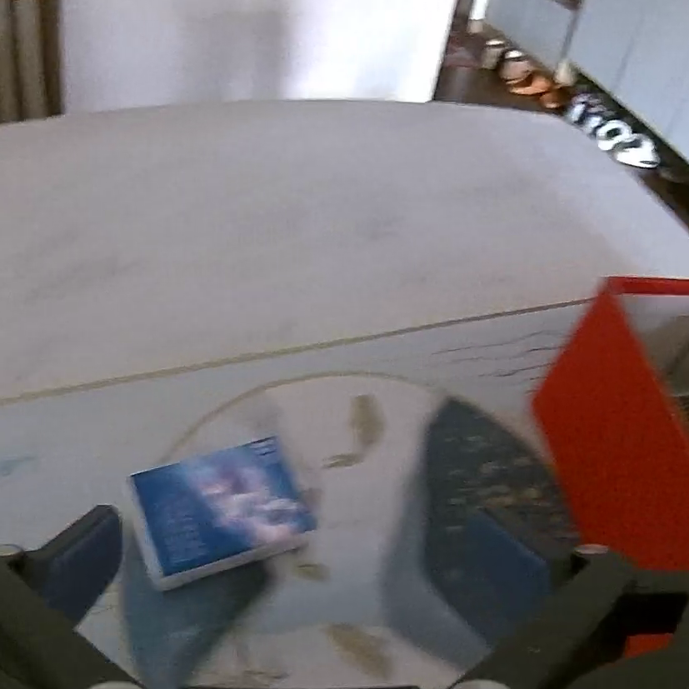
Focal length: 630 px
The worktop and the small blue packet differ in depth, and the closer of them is the small blue packet.
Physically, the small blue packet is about 0.077 m in length.
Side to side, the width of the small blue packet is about 0.054 m.
